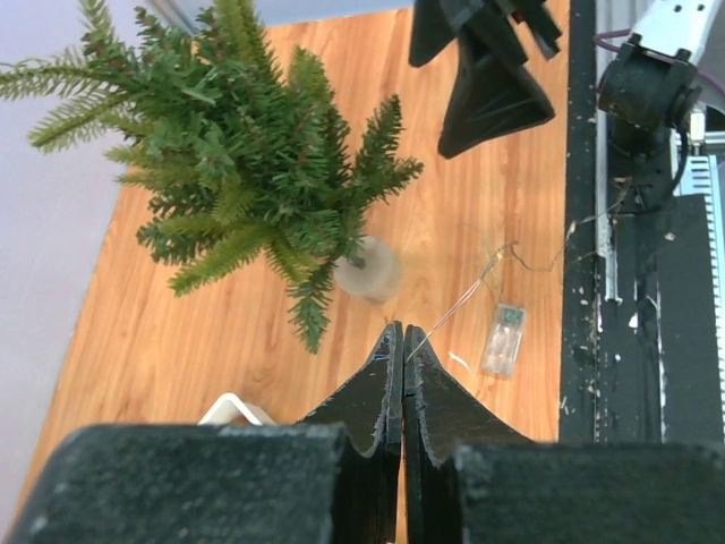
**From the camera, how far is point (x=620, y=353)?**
About 498 millimetres.

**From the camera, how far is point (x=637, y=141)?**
About 529 millimetres.

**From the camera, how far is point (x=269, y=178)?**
About 334 millimetres.

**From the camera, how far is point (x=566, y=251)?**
About 558 millimetres.

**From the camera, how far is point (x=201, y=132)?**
About 294 millimetres.

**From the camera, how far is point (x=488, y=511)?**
About 31 millimetres.

